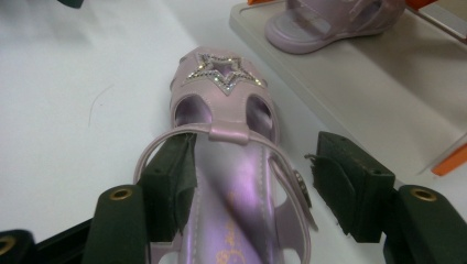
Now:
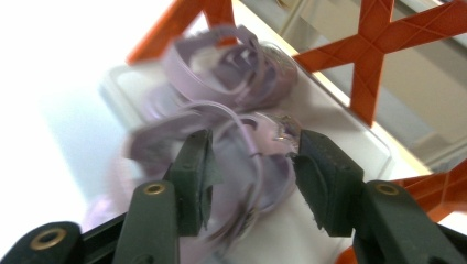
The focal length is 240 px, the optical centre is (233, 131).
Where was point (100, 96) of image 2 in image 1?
[229, 25]
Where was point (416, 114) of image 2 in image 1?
out of view
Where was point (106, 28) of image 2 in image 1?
out of view
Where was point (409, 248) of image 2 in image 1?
on the gripper
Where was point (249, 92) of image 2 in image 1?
[361, 4]
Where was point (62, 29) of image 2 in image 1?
out of view
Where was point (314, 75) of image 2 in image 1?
[421, 11]
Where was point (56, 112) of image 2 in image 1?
[204, 36]
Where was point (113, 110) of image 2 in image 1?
[241, 36]
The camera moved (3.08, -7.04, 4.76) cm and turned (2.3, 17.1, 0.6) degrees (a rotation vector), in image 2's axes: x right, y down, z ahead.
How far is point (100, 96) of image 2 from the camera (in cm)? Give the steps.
Match in image 1: (229, 25)
Lens distortion: small
With the camera's turn undone = (229, 25) rotated by (-2.3, -17.1, -0.6) degrees = (154, 32)
Disparity in y = 32 - 96 = -64 px
Pixels from centre = 32 - 131 = -99 px
Depth = (focal length * move down - pixels from centre * move ahead) / disparity = (240 * (-7.04) - (-99) * 4.76) / (-64) = (-1689.6 - (-471.24)) / (-64) = -1218.36 / (-64) = 19.0 cm
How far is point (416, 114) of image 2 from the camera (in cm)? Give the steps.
Match in image 1: out of view, so can't triangulate
Depth by eye ≈ 152.8 cm
